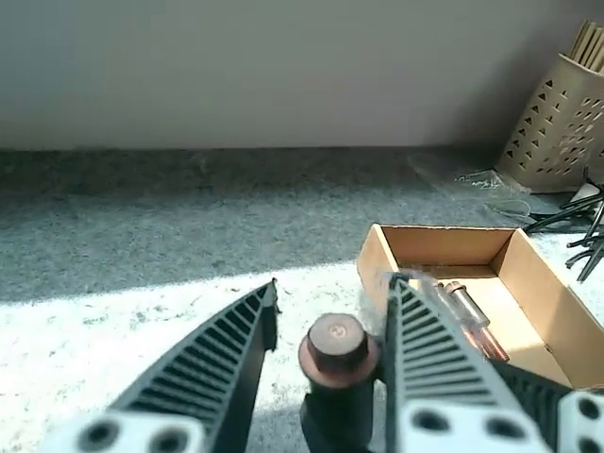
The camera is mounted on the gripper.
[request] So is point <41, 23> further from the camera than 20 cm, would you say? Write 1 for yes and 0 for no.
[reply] 1
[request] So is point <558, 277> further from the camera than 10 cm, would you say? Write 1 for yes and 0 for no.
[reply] 1
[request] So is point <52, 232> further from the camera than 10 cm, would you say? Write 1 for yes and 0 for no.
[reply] 1
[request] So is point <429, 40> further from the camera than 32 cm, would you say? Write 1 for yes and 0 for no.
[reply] 1
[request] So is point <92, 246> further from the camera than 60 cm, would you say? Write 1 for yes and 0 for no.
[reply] 0
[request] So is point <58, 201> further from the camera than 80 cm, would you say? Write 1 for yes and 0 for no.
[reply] 0
